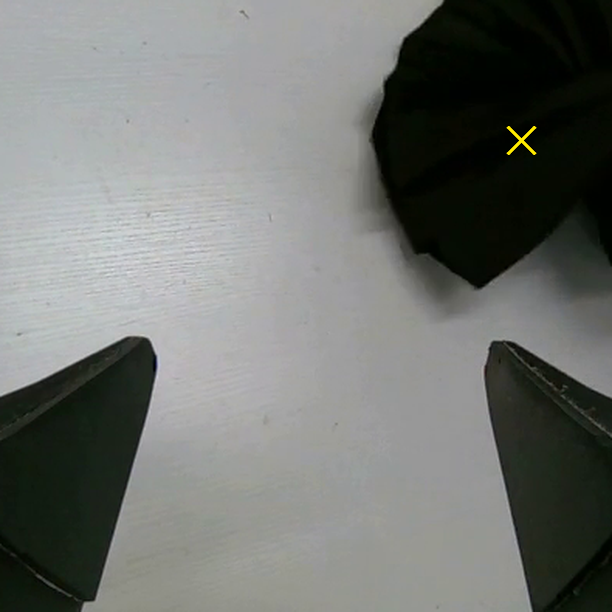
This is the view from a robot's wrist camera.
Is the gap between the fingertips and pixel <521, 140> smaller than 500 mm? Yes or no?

Yes.

